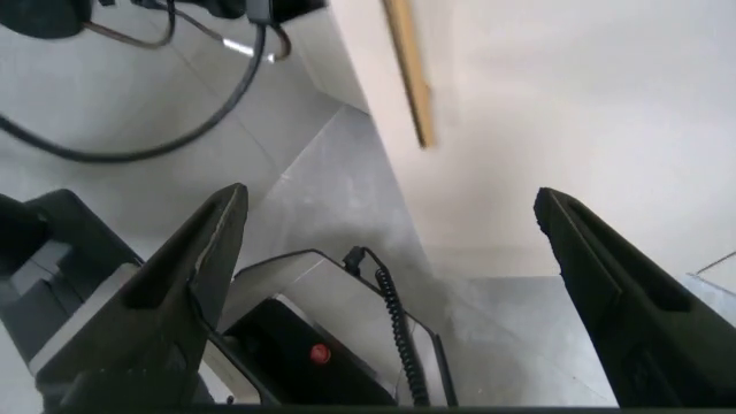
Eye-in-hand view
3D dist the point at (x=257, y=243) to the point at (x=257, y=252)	2.4 cm
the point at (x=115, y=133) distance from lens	63.9 cm
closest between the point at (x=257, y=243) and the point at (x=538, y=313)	The point at (x=538, y=313)
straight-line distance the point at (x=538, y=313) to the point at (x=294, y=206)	59.0 cm
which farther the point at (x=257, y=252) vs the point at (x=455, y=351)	The point at (x=257, y=252)
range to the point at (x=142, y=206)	74.3 cm
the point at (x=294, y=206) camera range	94.0 cm
